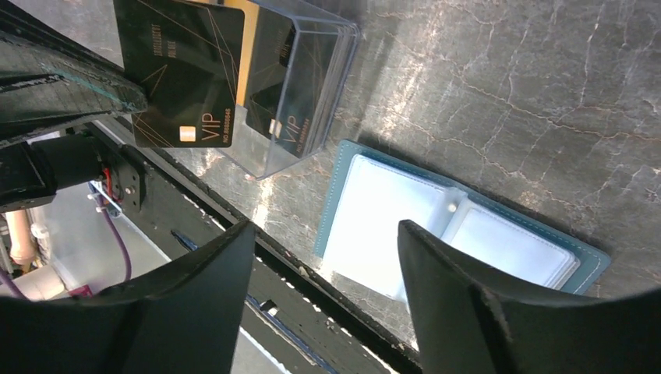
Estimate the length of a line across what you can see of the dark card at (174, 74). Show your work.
Real span: about 5.3 cm
Opposite edges: (125, 74), (238, 74)
Span in the image = 238 - 125 = 113 px
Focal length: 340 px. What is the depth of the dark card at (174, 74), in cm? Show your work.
Distance from the camera = focal length * real span / span in the image = 340 * 5.3 / 113 = 15.9 cm
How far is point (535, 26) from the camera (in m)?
0.156
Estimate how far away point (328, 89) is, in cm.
20.8
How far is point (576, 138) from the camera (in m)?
0.161
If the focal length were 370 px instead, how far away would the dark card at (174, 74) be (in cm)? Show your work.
Distance from the camera = focal length * real span / span in the image = 370 * 5.3 / 113 = 17.4 cm
